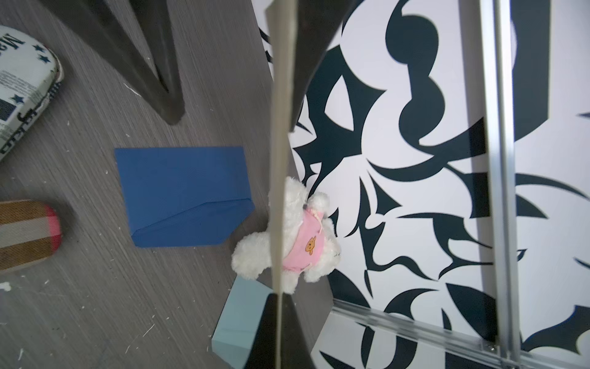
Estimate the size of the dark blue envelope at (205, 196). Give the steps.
Physical size ≈ 21.1 cm
Edge pixels: (124, 198), (250, 195)
Apparent size = √((250 − 124)² + (198 − 195)²) = 126 px
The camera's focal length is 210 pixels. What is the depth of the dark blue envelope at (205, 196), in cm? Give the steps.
Distance from the camera = focal length × physical size ÷ apparent size = 210 × 21.1 ÷ 126 = 35.2 cm
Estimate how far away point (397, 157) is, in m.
0.462
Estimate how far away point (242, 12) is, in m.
0.466
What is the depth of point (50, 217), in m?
0.204
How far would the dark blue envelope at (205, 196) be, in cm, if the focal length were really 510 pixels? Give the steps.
Distance from the camera = focal length × physical size ÷ apparent size = 510 × 21.1 ÷ 126 = 85.4 cm
